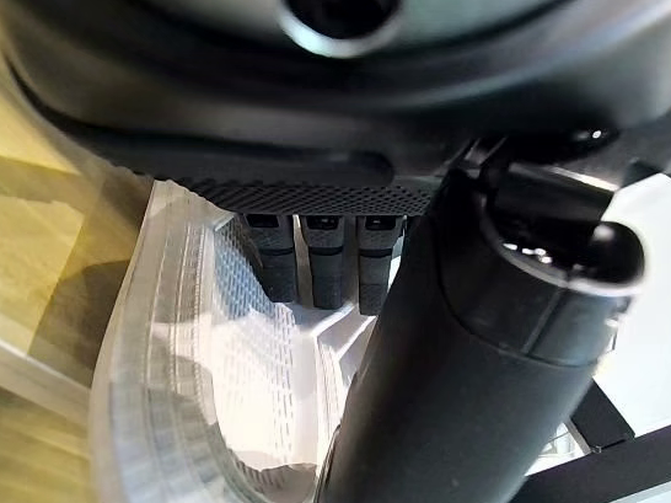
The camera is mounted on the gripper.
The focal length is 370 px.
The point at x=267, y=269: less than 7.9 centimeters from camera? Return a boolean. False
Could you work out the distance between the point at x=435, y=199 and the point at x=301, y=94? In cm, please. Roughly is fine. 3 centimeters
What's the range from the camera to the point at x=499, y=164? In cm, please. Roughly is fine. 5 centimeters
